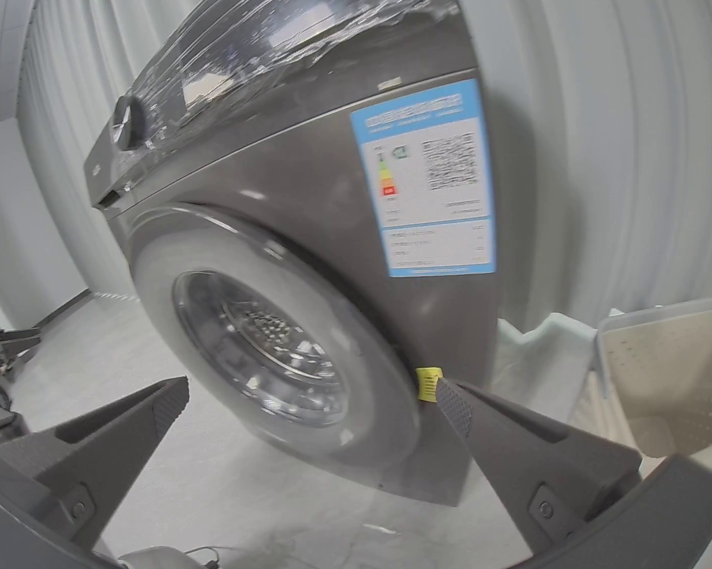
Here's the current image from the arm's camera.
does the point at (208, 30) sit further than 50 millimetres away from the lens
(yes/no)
Yes

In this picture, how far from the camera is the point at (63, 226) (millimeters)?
Approx. 1832 millimetres

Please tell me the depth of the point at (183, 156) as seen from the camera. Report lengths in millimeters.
Approx. 180 millimetres

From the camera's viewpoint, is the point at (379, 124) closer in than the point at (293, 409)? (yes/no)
Yes

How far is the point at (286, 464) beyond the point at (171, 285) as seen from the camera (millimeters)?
Approx. 307 millimetres

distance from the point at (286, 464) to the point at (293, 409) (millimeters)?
Approx. 347 millimetres

